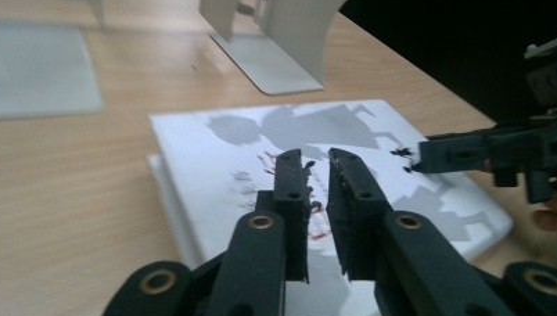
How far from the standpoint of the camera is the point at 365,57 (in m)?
0.476

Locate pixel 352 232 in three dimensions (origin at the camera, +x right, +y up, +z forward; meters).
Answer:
(0.019, -0.019, 0.078)

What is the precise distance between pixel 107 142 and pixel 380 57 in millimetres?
439

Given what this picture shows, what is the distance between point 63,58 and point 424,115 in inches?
15.61

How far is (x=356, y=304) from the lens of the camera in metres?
0.121

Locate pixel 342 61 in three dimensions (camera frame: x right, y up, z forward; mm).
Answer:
(94, 140, 435)

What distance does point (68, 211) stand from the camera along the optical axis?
16.5 centimetres

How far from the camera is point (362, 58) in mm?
469

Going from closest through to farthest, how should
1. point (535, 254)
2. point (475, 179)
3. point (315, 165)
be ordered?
point (315, 165), point (535, 254), point (475, 179)

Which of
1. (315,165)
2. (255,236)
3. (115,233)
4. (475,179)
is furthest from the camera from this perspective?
(475,179)

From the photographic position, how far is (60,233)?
155 mm

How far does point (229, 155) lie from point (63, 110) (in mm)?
133

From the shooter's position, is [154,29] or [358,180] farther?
[154,29]

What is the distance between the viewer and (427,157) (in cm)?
21.2

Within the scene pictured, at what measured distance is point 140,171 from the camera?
197 mm

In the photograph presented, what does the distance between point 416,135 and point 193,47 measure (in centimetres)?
24.8

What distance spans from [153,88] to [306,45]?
185 mm

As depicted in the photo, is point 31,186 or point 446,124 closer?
point 31,186

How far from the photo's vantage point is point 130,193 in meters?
0.184

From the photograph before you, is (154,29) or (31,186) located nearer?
(31,186)

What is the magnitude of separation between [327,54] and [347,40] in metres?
0.094

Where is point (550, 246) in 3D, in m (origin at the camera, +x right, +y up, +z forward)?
(0.257, -0.083, 0.276)

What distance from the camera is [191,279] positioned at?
5.7 centimetres
